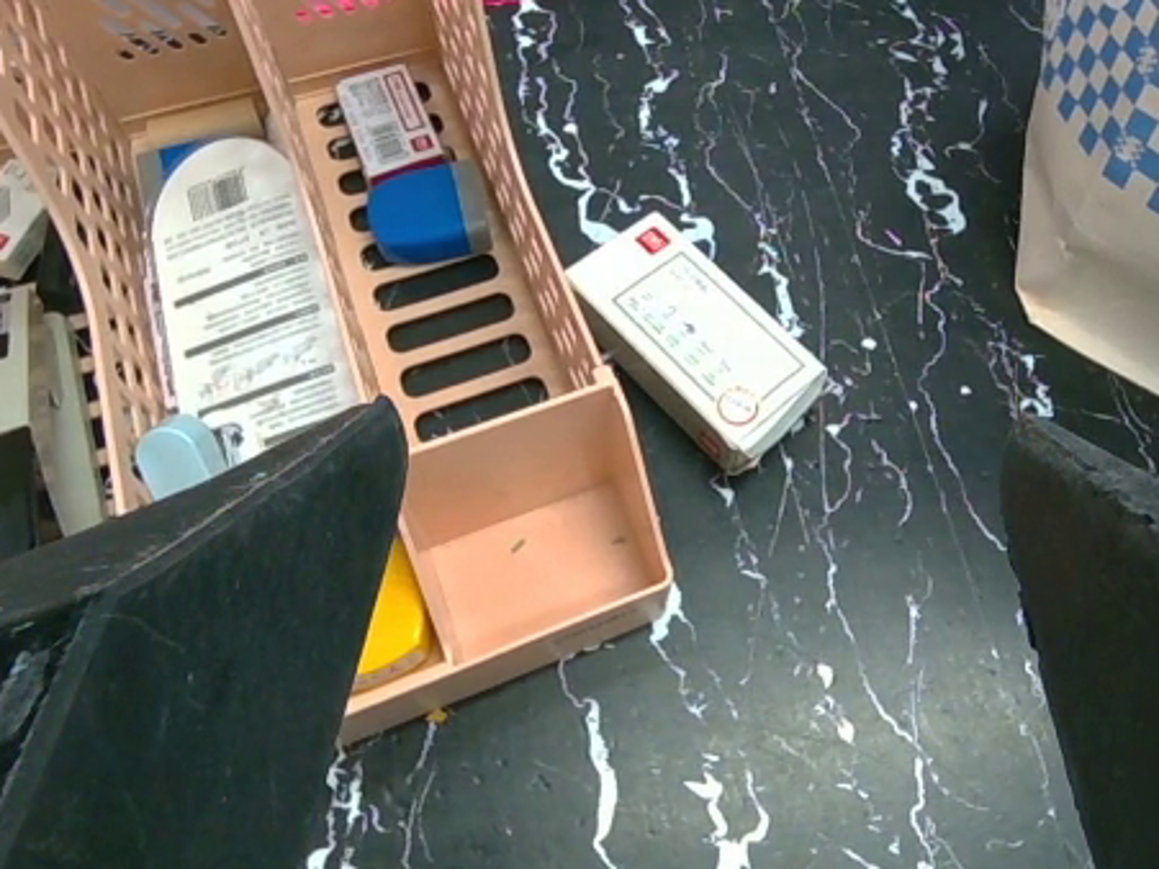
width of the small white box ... 5.9 cm
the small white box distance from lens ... 42.5 cm
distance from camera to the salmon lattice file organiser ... 40.5 cm
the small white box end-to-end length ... 11.9 cm
